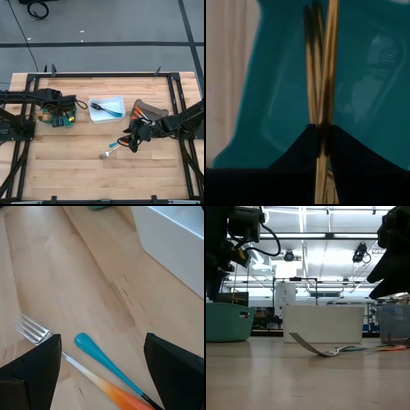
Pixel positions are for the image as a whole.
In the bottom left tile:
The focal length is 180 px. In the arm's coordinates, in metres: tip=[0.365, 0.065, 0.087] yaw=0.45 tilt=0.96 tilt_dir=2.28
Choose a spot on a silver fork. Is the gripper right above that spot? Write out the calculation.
Silver fork: at (33, 330)
Spot straight below the gripper: (131, 374)
Offset right in the image ≈ -0.126 m
Offset up in the image ≈ 0.065 m
Image right, in the arm's axes = (cos(yaw), sin(yaw)) = (cos(0.45), sin(0.45)) = (0.900, 0.435)
Image up, in the arm's axes = (-sin(yaw), cos(yaw)) = (-0.435, 0.900)
Move = offset right · image right + offset up · image up = -0.126 · (0.900, 0.435) + 0.065 · (-0.435, 0.900) = (-0.142, 0.004) m
Target = tip + move = (0.365, 0.065) + (-0.142, 0.004) = (0.223, 0.069) m
Distance to move = √((-0.142)² + 0.004²) = 0.142 m
Lined up (within 0.02 m)? 0.142 ≥ 0.02, so no
